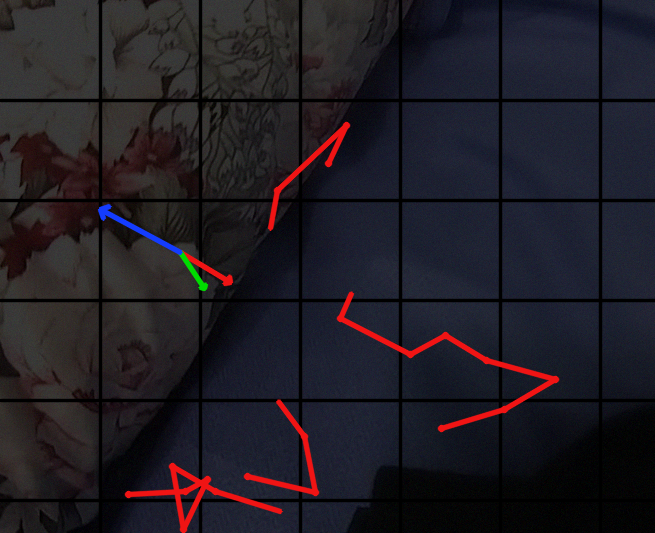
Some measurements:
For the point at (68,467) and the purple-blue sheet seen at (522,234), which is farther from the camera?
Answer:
The purple-blue sheet seen at (522,234), it's more distant.
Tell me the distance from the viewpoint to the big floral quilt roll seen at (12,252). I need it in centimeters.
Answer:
14.1 cm.
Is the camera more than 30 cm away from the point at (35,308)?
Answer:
No.
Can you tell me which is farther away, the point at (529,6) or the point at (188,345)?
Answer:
The point at (529,6) is more distant.
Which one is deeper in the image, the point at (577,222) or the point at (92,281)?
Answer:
The point at (577,222) is deeper.
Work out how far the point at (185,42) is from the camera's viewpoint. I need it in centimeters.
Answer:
It's 17.4 cm away.
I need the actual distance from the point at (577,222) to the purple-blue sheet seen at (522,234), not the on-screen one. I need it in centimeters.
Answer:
roughly 2.2 cm
